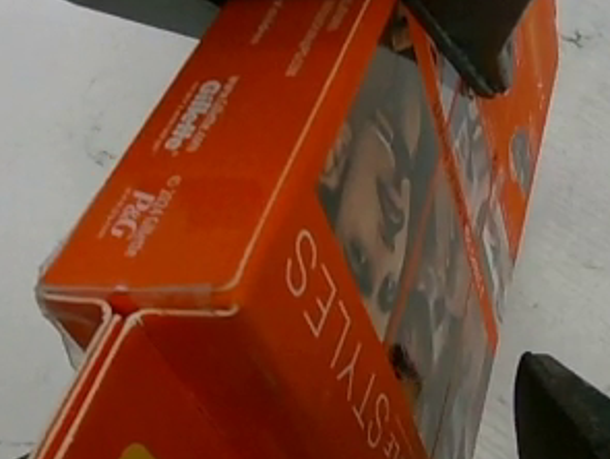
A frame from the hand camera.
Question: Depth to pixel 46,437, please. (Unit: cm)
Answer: Roughly 7.3 centimeters.

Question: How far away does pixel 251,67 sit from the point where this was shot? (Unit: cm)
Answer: Roughly 10.2 centimeters.

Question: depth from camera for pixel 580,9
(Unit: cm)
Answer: Roughly 32.2 centimeters.

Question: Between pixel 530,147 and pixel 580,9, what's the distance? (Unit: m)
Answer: Roughly 0.143 meters.

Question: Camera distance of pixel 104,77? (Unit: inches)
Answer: Roughly 12.5 inches.

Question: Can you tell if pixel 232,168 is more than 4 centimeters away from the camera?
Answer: Yes.

